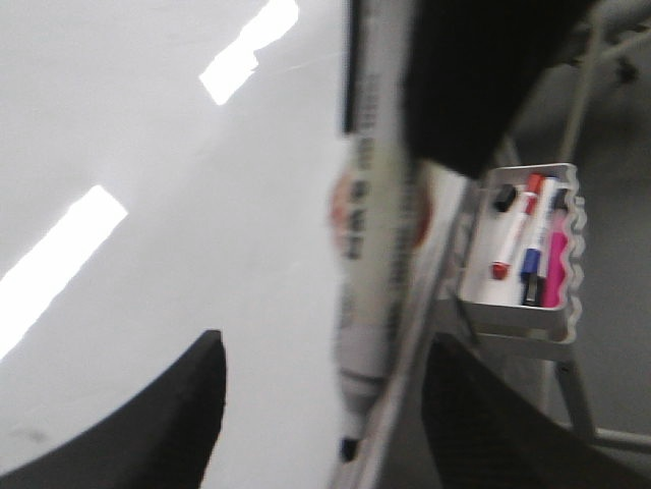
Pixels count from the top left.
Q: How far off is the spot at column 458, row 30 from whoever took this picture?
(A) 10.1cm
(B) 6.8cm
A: A
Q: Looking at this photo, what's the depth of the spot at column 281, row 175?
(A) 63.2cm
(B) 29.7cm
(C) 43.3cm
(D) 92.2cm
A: B
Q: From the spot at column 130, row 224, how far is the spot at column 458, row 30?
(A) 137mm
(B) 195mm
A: B
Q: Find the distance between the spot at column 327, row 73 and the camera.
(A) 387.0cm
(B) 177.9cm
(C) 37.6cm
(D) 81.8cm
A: C
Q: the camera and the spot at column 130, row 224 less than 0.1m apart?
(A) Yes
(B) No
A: B
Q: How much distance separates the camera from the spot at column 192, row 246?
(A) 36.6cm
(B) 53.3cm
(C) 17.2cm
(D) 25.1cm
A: D
